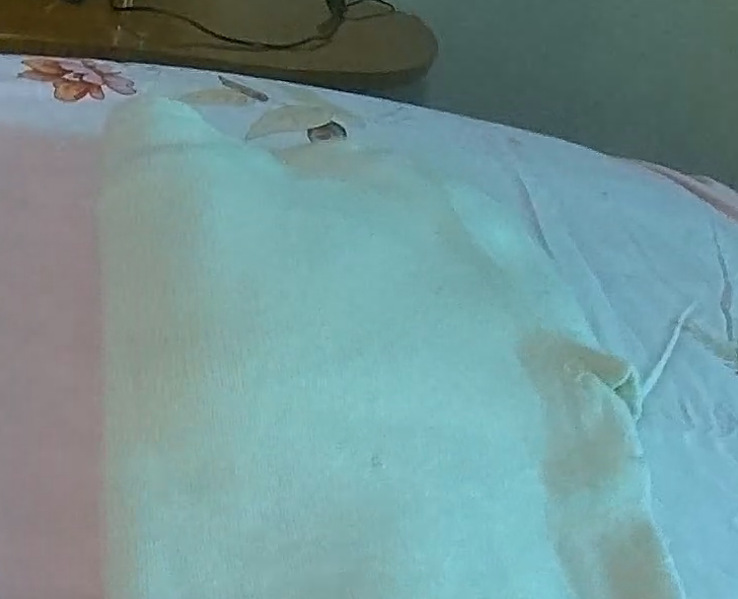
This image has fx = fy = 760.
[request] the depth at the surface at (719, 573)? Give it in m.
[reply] around 0.286 meters
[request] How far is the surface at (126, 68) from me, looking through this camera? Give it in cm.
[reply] around 46.3 centimeters
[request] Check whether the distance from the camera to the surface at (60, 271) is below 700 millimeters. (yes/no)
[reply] yes
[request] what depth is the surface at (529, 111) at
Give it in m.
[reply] around 1.429 meters
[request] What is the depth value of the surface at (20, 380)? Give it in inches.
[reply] around 9.2 inches
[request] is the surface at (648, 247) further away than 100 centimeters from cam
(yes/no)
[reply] no
